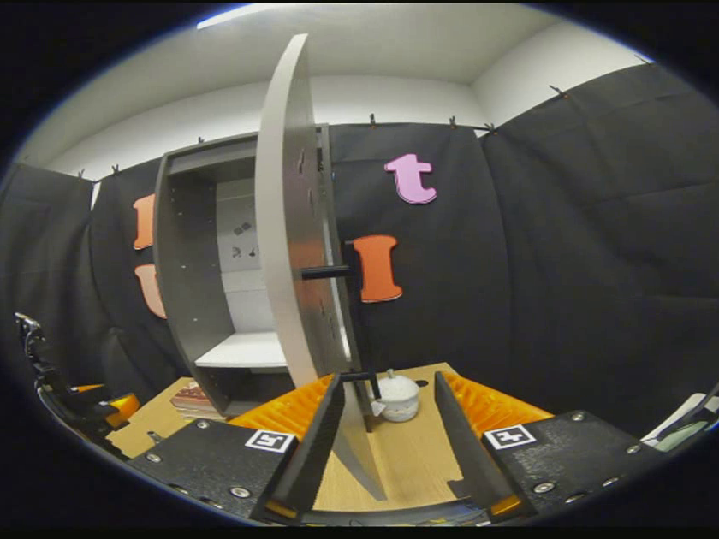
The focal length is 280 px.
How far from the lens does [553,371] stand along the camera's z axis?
92.4 cm

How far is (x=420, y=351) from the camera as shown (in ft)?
3.70

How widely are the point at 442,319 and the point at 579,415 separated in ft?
3.69

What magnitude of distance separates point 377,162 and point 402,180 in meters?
0.16

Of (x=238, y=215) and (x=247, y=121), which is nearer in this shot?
(x=238, y=215)

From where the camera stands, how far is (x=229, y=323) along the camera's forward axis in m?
0.86

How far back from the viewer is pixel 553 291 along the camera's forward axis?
3.091ft

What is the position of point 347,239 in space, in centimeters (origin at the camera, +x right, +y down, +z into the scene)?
(-5.3, -14.3, 112.5)

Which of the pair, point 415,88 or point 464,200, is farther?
point 415,88

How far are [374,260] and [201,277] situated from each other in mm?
671

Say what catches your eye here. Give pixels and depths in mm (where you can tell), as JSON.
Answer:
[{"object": "white pot", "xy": [399, 398], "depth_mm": 659}, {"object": "door", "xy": [292, 213]}]

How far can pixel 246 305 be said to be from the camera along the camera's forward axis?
89.2 centimetres

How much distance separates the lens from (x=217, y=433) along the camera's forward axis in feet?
0.23

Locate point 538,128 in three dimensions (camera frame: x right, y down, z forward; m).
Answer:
(0.793, -0.738, 0.873)

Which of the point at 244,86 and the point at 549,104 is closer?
the point at 549,104

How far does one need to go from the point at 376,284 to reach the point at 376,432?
655 millimetres

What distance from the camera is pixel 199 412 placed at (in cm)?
66.0

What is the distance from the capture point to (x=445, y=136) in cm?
117.6
